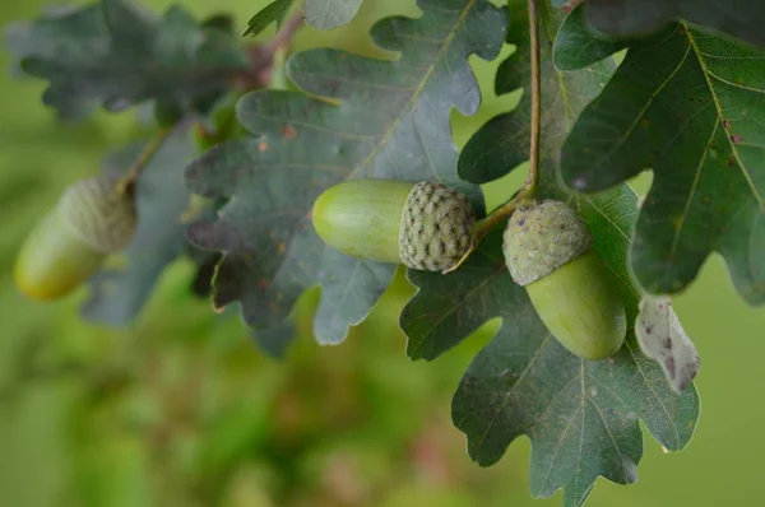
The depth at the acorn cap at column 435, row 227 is 212 mm.
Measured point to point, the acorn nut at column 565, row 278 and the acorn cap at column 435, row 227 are 24 mm apart.
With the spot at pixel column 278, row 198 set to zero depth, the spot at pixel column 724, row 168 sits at -53 mm.
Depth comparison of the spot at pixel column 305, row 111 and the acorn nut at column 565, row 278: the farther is the spot at pixel column 305, row 111.
